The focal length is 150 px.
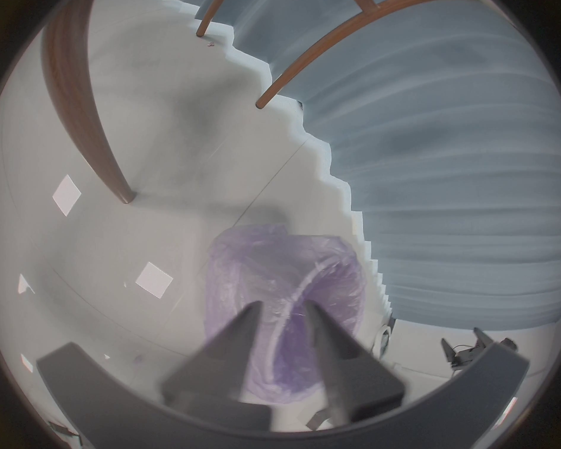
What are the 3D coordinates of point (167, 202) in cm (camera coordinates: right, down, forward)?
(-22.5, -4.3, 26.1)

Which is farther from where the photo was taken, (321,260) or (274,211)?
(274,211)

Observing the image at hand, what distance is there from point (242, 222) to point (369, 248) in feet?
2.614

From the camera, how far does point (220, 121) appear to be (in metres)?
0.324

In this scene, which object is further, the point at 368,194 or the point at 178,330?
the point at 368,194

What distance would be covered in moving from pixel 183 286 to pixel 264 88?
60.9 centimetres

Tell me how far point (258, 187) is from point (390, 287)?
1.271 metres

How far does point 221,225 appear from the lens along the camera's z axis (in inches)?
13.24

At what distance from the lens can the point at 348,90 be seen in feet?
1.085

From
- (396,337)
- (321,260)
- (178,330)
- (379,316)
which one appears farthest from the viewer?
(396,337)

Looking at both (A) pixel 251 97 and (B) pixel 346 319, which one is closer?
(B) pixel 346 319

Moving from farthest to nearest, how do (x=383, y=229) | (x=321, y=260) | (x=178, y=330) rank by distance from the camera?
(x=383, y=229) > (x=178, y=330) > (x=321, y=260)

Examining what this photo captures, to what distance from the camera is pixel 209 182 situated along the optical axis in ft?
1.040

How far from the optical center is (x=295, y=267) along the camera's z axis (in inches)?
6.53

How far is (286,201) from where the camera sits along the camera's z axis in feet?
1.513

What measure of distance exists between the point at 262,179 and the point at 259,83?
34.0 centimetres

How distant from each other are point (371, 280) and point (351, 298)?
34.11 inches

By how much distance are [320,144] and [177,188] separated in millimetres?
530

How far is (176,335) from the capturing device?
0.825ft

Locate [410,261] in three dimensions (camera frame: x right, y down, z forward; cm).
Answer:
(70.0, 20.0, 66.5)

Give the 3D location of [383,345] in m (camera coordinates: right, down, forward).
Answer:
(1.209, 1.419, 1.289)

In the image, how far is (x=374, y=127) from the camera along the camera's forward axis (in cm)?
41.0

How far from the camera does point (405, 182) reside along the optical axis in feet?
1.571
